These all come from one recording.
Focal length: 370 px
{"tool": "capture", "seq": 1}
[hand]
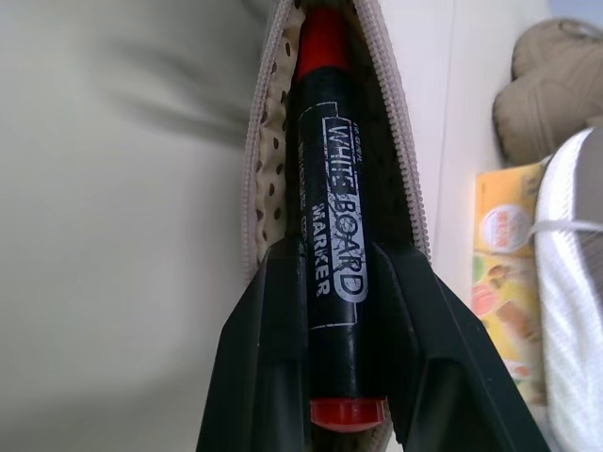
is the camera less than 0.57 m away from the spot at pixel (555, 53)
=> Yep
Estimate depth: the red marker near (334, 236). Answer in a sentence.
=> I'd estimate 0.086 m.
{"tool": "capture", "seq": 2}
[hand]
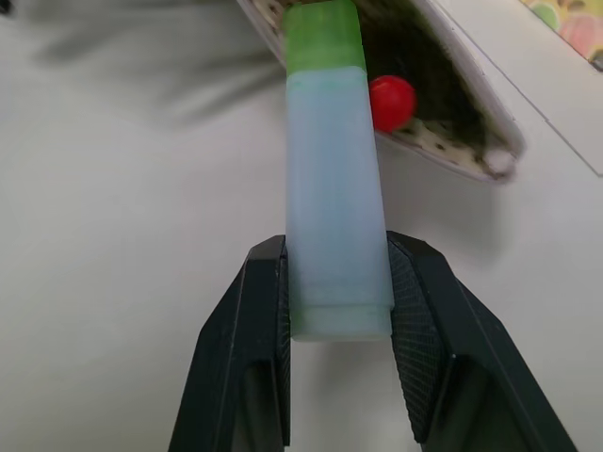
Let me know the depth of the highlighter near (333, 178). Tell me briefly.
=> Approximately 0.091 m.
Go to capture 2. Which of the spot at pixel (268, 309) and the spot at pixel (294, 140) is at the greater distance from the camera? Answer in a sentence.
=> That's the spot at pixel (294, 140).
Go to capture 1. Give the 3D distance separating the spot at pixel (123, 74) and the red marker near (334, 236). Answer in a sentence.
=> I'd say 0.088 m.
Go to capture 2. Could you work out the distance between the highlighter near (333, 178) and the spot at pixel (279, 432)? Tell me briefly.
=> Approximately 0.056 m.
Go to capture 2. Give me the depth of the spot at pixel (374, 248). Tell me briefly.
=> Roughly 0.085 m from the viewpoint.
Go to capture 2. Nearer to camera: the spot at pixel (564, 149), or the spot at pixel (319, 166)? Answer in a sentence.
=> The closer one is the spot at pixel (319, 166).
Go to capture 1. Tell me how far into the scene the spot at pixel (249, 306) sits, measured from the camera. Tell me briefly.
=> About 0.068 m.
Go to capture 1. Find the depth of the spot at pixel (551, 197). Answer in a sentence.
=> I'd estimate 0.301 m.
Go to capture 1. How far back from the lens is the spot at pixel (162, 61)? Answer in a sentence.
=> I'd say 0.127 m.
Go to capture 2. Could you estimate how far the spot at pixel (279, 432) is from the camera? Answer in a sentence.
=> The depth is 0.066 m.
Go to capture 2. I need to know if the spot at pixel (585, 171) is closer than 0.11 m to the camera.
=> Nope
